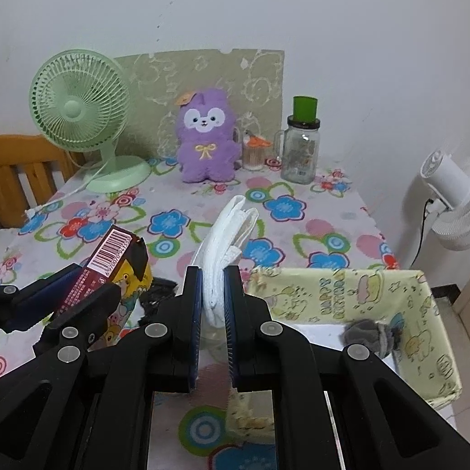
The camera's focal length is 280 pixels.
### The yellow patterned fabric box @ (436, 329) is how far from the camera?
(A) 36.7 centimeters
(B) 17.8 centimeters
(B) 17.8 centimeters

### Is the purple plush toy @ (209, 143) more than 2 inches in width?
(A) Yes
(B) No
(A) Yes

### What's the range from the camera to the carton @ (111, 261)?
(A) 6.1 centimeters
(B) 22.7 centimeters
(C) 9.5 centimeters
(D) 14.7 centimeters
(D) 14.7 centimeters

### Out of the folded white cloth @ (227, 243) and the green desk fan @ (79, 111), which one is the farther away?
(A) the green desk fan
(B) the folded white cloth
(A) the green desk fan

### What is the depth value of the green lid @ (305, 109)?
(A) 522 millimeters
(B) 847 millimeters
(A) 522 millimeters

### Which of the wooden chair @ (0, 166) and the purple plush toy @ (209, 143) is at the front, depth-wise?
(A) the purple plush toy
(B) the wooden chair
(A) the purple plush toy

